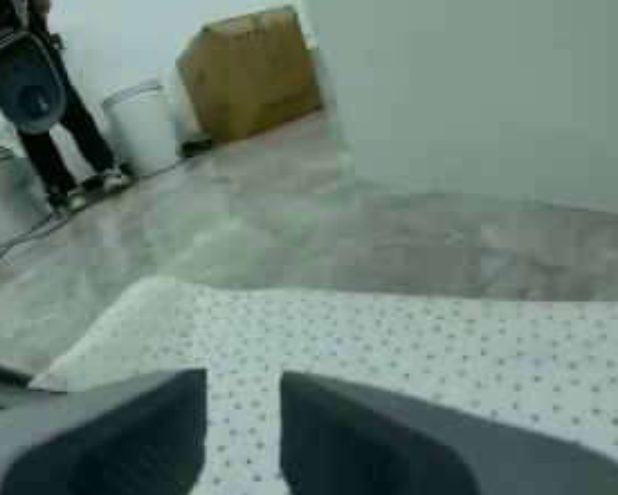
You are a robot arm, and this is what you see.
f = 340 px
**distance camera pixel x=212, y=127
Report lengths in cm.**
The distance between the lens and pixel x=212, y=127 is 204.1 cm.

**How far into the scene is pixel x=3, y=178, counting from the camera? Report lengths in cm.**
From where the picture was taken, pixel x=3, y=178 is about 119.9 cm away.

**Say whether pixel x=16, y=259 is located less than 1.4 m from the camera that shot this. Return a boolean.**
true

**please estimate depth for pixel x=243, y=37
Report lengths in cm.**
The camera is separated from pixel x=243, y=37 by 155.9 cm.

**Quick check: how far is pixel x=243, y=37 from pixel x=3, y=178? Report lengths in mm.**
Measured in 3D, the distance from pixel x=243, y=37 to pixel x=3, y=178 is 1428 mm.

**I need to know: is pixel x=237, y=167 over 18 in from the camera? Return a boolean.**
true

